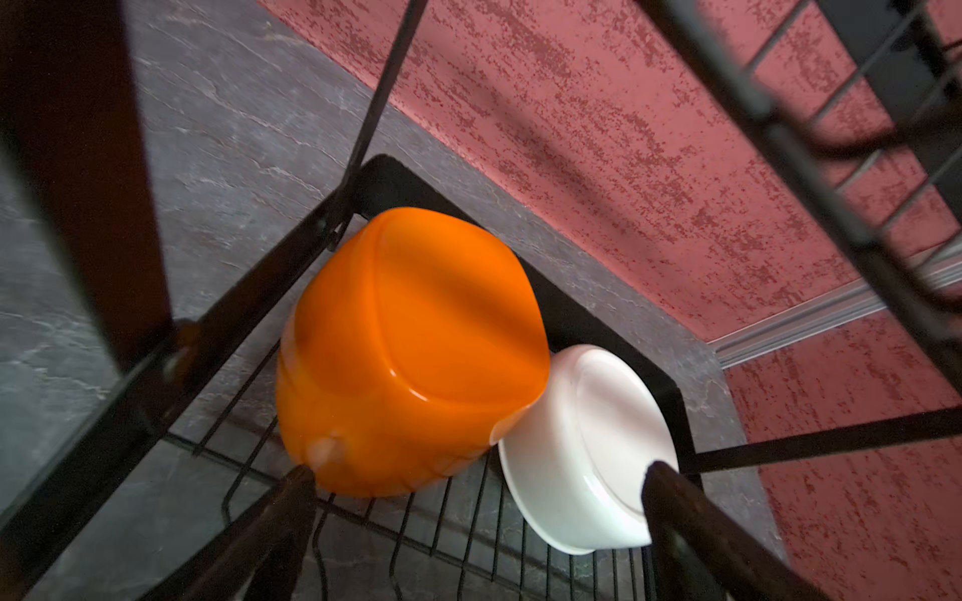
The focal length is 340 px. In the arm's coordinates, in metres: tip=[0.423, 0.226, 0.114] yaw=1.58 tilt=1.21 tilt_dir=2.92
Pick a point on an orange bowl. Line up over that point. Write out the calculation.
Orange bowl: at (416, 359)
Where the gripper would land: (370, 521)
Offset right in the picture ~ -0.019 m, after correcting for the viewing angle (in raw pixels, the point is right of the landing spot)
Offset up in the picture ~ 0.032 m
Picture right, in the arm's axes = (cos(yaw), sin(yaw)) = (cos(1.58), sin(1.58)) = (-0.009, 1.000)
Picture up, in the arm's axes = (-sin(yaw), cos(yaw)) = (-1.000, -0.009)
Move = offset right * picture right + offset up * picture up = -0.019 * (-0.009, 1.000) + 0.032 * (-1.000, -0.009) = (-0.032, -0.019) m
New position = tip + move = (0.423, 0.226) + (-0.032, -0.019) = (0.391, 0.207) m
Distance to move = sqrt((-0.032)**2 + (-0.019)**2) = 0.037 m
Lined up to begin with (within 0.02 m)? 0.037 >= 0.02, so no
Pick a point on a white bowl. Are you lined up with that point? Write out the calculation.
White bowl: at (579, 452)
Where the gripper would land: (370, 521)
Offset right in the picture ~ 0.080 m
Offset up in the picture ~ 0.026 m
Picture right, in the arm's axes = (cos(yaw), sin(yaw)) = (cos(1.58), sin(1.58)) = (-0.009, 1.000)
Picture up, in the arm's axes = (-sin(yaw), cos(yaw)) = (-1.000, -0.009)
Move = offset right * picture right + offset up * picture up = 0.080 * (-0.009, 1.000) + 0.026 * (-1.000, -0.009) = (-0.027, 0.080) m
New position = tip + move = (0.423, 0.226) + (-0.027, 0.080) = (0.396, 0.306) m
Distance to move = sqrt((-0.027)**2 + 0.080**2) = 0.084 m
Lined up (within 0.02 m)? 0.084 >= 0.02, so no
